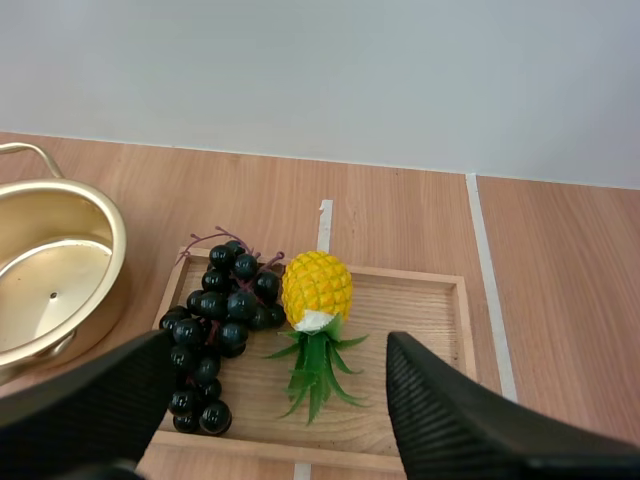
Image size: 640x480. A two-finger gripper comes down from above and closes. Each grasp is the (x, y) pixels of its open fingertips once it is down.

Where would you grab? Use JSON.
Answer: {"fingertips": [[266, 291], [358, 331]]}

